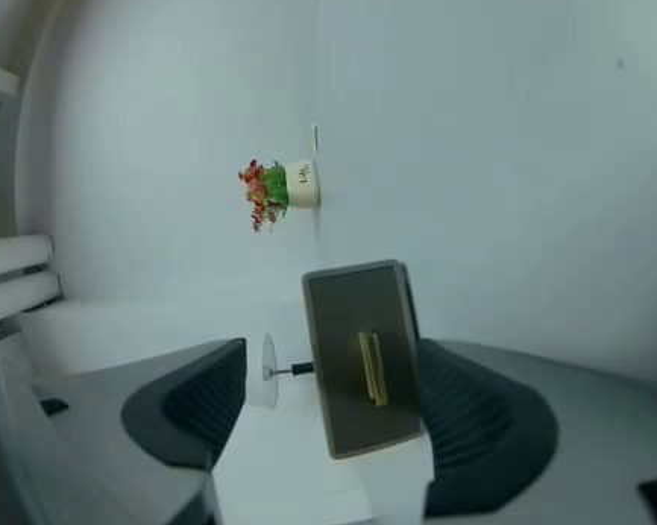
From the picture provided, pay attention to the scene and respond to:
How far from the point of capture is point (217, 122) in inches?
33.74

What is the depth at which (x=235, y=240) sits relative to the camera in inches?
39.86

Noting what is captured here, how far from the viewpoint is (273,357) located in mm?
673

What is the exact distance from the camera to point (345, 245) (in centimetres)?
32.9

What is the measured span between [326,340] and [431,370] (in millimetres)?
63

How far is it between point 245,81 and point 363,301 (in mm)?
1177

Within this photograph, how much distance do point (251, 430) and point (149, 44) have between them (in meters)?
1.88

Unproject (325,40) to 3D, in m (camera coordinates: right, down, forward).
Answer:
(-0.003, -0.326, 0.243)

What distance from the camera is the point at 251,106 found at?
0.86 m

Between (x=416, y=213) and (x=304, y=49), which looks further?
(x=304, y=49)

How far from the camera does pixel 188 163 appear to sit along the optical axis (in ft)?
2.91

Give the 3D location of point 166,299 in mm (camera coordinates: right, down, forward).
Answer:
(-781, 200, 972)

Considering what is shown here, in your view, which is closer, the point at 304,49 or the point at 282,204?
the point at 282,204

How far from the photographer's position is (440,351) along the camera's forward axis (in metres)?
0.08

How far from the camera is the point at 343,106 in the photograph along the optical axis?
0.742 ft

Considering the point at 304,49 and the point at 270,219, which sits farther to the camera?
the point at 304,49

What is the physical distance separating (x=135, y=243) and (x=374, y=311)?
4.225 ft
